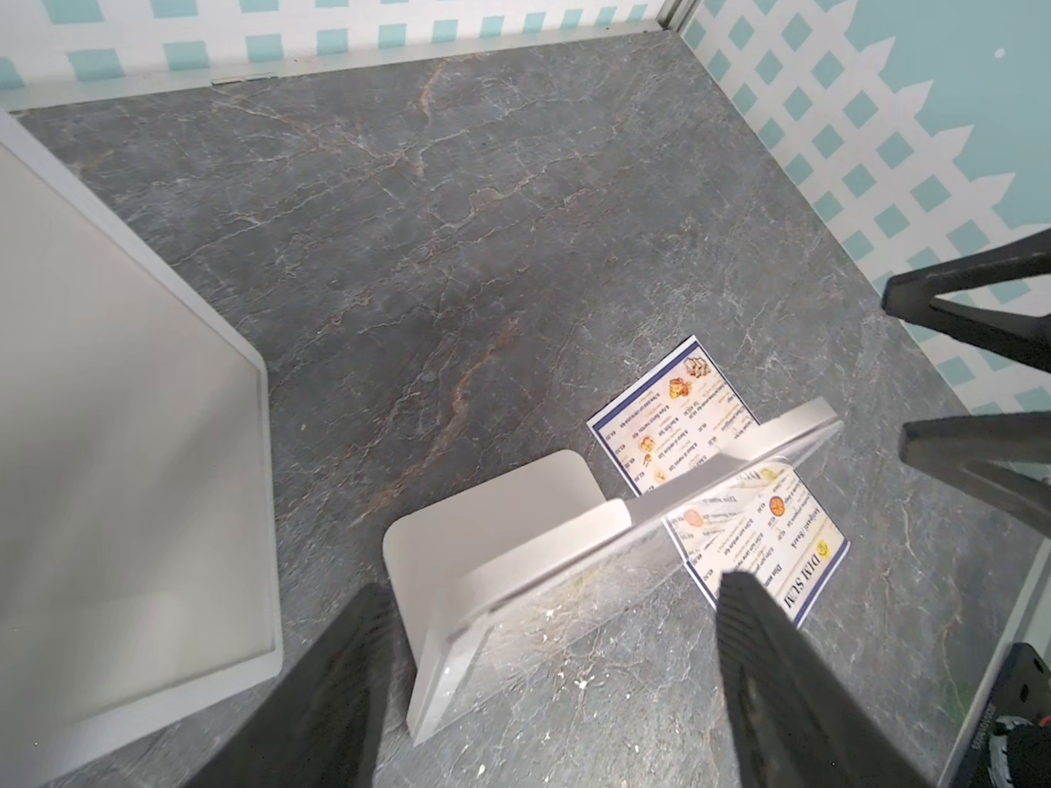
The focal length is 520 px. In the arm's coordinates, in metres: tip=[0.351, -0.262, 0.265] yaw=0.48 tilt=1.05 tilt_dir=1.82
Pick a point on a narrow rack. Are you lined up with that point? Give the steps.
Narrow rack: pixel (523, 562)
Spot straight below the gripper: (484, 626)
Error right in the picture ≈ 0.009 m
Error up in the picture ≈ 0.015 m
Picture right, in the arm's axes = (cos(yaw), sin(yaw)) = (cos(0.48), sin(0.48)) = (0.887, 0.462)
Picture up, in the arm's axes = (-sin(yaw), cos(yaw)) = (-0.462, 0.887)
Move = error right · picture right + error up · picture up = 0.009 · (0.887, 0.462) + 0.015 · (-0.462, 0.887) = (0.001, 0.017) m
New position = tip + move = (0.351, -0.262) + (0.001, 0.017) = (0.352, -0.245) m
Distance to move = √(0.001² + 0.017²) = 0.017 m
Lined up (within 0.02 m)? 0.017 < 0.02, so yes
